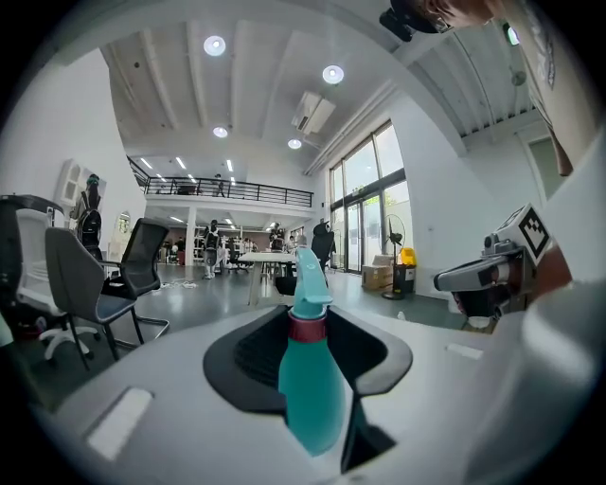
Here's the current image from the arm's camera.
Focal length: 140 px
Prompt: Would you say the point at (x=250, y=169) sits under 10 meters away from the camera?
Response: yep

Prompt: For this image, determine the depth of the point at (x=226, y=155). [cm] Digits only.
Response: 527.5

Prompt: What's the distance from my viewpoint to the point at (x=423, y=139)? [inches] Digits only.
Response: 75.3

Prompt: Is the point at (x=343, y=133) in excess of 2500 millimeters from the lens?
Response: yep

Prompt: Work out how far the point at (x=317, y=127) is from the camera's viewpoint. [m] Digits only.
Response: 4.172

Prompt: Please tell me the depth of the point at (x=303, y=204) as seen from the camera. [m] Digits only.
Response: 6.241

